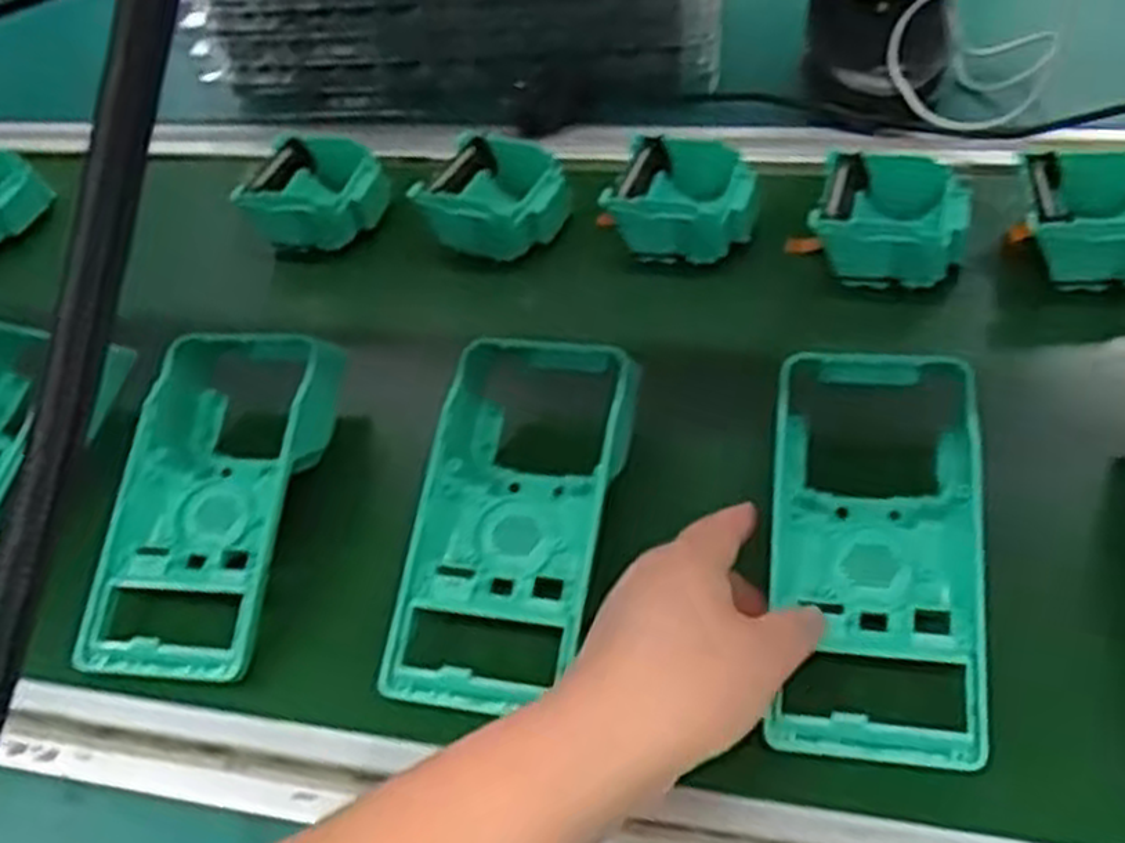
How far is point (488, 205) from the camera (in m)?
0.61
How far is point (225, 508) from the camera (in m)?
0.47
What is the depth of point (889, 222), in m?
0.55
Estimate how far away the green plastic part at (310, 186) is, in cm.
66.4
